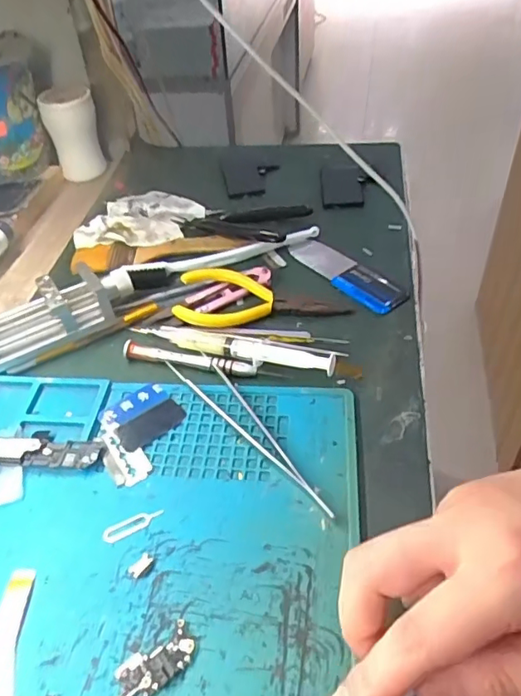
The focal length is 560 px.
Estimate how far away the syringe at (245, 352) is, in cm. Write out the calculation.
Edges: (132, 328), (335, 366)
Actual size parallel to the image plane ≈ 14.0 cm
Size in the image = √((335 - 132)² + (366 - 328)²) = 207 px
Depth = focal length × actual size / size in the image = 560 × 14.0 / 207 = 37.9 cm
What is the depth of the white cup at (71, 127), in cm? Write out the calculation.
Edges: (60, 87), (87, 181)
Actual size parallel to the image plane ≈ 10.6 cm
Size in the image = √((87 - 60)² + (181 - 87)²) = 98 px
Depth = focal length × actual size / size in the image = 560 × 10.6 / 98 = 60.6 cm
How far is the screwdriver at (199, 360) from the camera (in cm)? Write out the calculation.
Edges: (122, 349), (259, 370)
Actual size parallel to the image plane ≈ 9.3 cm
Size in the image = √((259 - 122)² + (370 - 349)²) = 139 px
Depth = focal length × actual size / size in the image = 560 × 9.3 / 139 = 37.5 cm
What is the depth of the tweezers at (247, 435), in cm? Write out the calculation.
Edges: (168, 360), (335, 518)
Actual size parallel to the image plane ≈ 13.8 cm
Size in the image = √((335 - 168)² + (518 - 360)²) = 230 px
Depth = focal length × actual size / size in the image = 560 × 13.8 / 230 = 33.6 cm
